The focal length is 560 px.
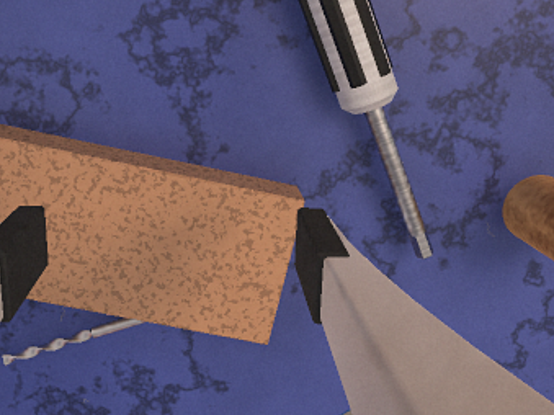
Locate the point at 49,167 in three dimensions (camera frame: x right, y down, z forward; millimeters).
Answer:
(-77, -14, 184)

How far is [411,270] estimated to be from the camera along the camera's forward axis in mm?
234

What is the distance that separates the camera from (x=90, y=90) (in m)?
0.20

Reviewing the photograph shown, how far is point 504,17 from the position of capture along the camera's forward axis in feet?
0.68

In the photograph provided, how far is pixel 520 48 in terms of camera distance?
0.697 feet

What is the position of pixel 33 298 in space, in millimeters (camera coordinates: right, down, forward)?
(-87, 32, 197)

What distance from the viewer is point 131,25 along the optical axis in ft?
0.64

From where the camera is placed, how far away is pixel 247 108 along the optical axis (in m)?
0.21

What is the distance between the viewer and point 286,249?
0.663 feet

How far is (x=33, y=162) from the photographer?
0.18m
